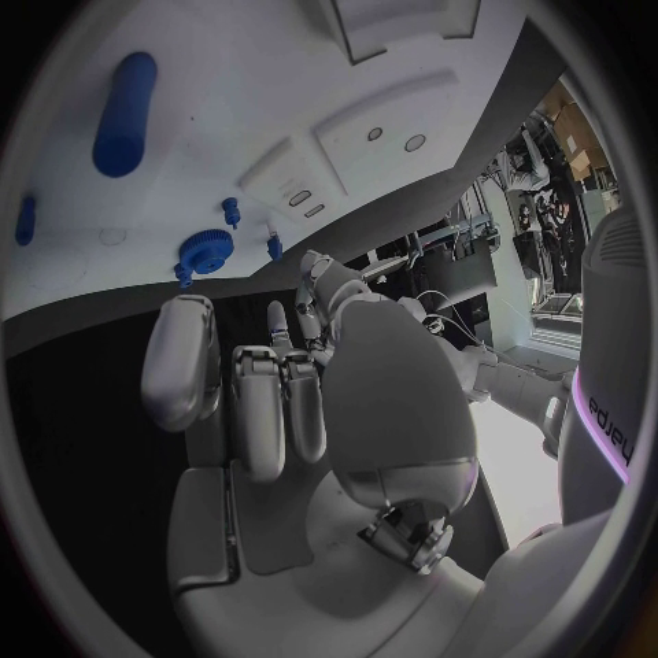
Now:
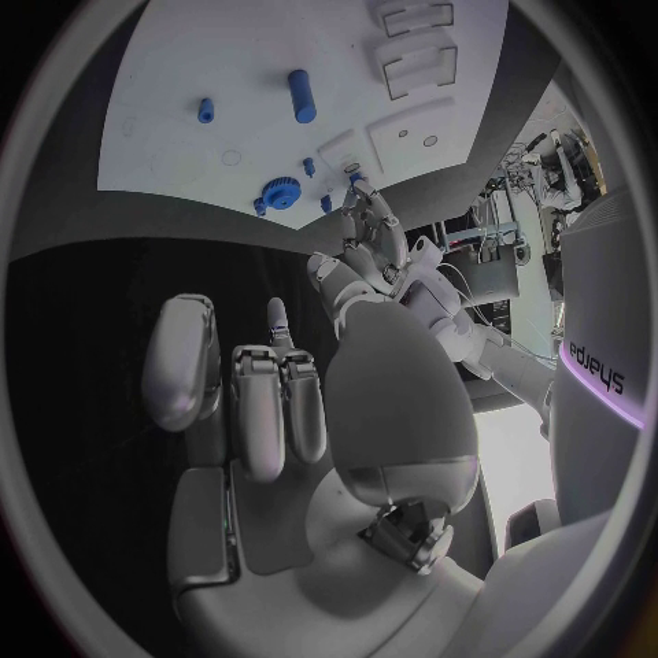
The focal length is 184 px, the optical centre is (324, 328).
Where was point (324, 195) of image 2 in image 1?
[269, 237]
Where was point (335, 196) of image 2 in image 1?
[284, 236]
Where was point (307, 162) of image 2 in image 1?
[228, 205]
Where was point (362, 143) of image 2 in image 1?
[309, 158]
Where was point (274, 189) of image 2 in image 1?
[194, 251]
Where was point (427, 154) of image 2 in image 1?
[407, 161]
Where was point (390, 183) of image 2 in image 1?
[357, 205]
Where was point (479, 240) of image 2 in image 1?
[452, 238]
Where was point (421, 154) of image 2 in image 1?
[400, 162]
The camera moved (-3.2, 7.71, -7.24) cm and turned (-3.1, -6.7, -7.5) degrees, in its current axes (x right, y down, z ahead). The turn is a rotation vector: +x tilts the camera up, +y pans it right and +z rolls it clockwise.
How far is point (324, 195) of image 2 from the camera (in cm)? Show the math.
Same point in image 1: (269, 237)
Lens distortion: too large to triangulate
Depth: about 30.4 cm
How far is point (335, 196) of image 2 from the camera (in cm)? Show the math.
Same point in image 1: (284, 236)
Lens distortion: too large to triangulate
Depth: about 31.8 cm
